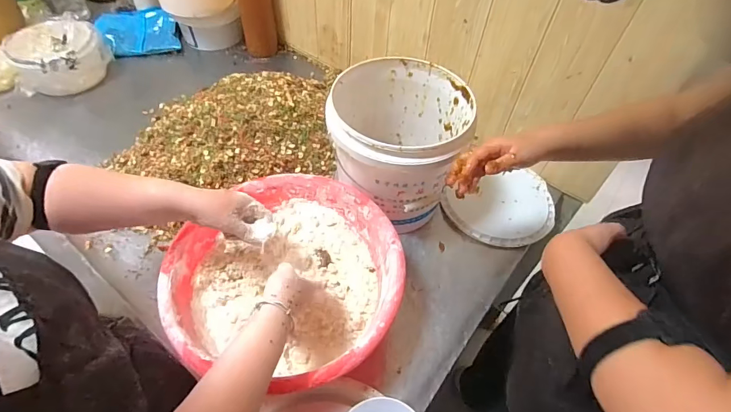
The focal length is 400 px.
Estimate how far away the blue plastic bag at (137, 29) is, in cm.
118.1
